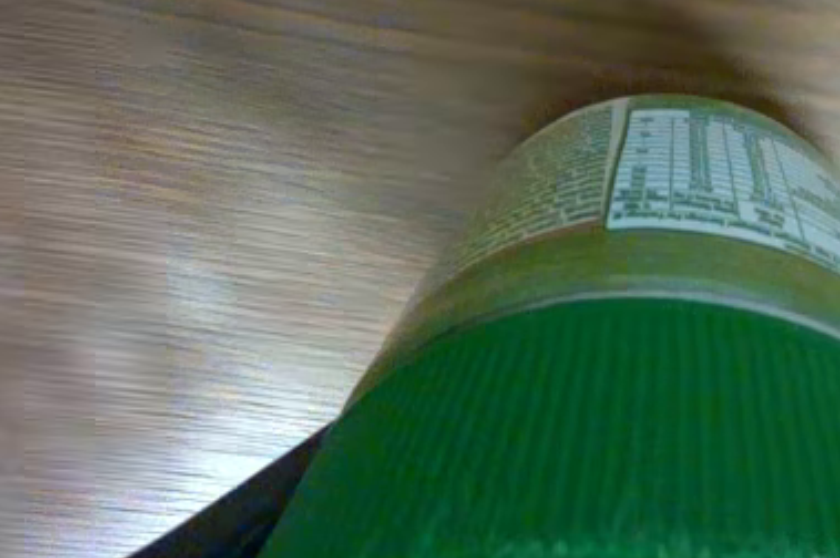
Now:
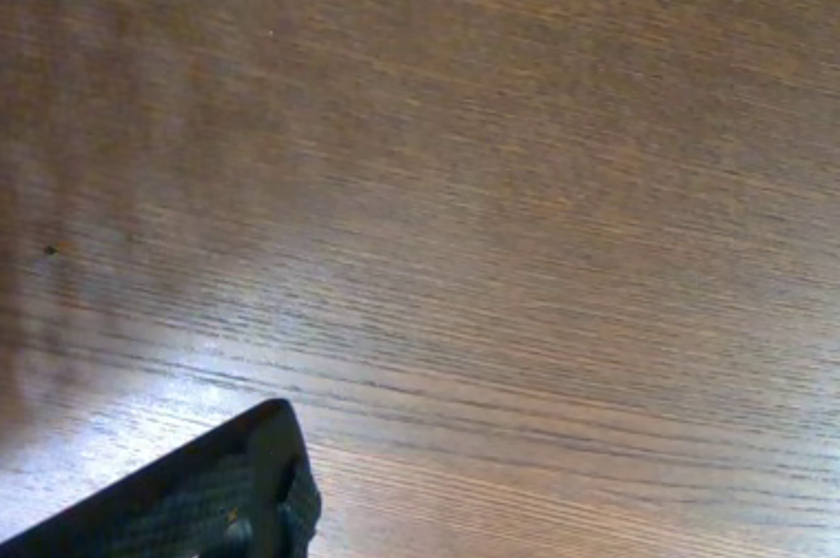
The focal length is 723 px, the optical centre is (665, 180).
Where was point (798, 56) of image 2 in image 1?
hidden
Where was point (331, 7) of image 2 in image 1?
[91, 196]
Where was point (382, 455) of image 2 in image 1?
out of view
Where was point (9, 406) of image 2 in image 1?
out of view
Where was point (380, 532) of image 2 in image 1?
out of view
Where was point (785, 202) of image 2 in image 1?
hidden
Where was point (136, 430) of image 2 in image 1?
out of view
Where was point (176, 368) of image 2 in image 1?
out of view
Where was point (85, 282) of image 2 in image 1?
out of view
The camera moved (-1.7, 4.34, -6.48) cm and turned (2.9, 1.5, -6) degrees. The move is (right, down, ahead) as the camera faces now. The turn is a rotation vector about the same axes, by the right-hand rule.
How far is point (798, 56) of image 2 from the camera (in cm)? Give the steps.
In image 1: hidden, so can't triangulate
Estimated depth: about 18.5 cm
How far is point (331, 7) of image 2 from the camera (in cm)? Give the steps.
In image 1: (91, 196)
Lens distortion: small
Without the rotation = (91, 196) rotated by (-2.9, -1.5, 6) degrees = (59, 171)
Disparity in x = 59 - 331 = -272 px
Pixels from centre = 59 - 665 = -606 px
Depth = (focal length * move right - pixels from centre * move ahead) / disparity = (723 * (-1.7) - (-606) * (-6.48)) / (-272) = (-1229.1 - 3926.88) / (-272) = -5155.98 / (-272) = 19.0 cm
